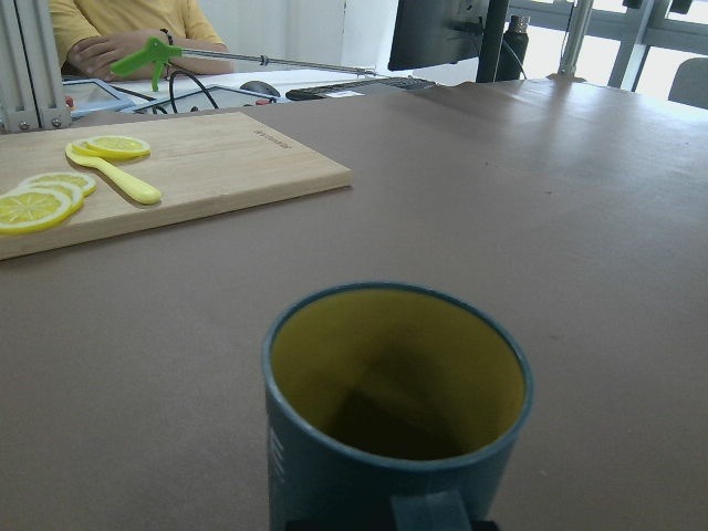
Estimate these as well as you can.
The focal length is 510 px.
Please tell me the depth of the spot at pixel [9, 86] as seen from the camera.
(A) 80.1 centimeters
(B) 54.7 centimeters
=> B
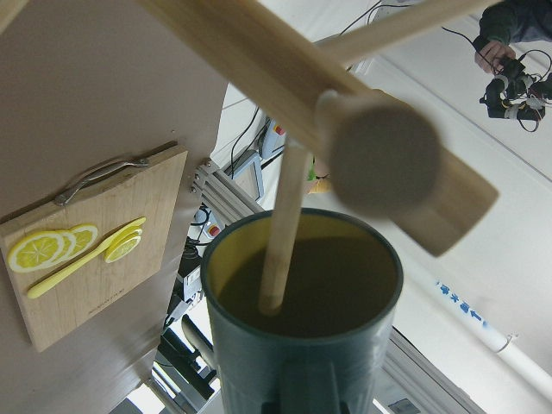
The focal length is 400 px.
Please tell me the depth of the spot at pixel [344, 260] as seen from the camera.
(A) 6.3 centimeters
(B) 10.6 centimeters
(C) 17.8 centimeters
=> C
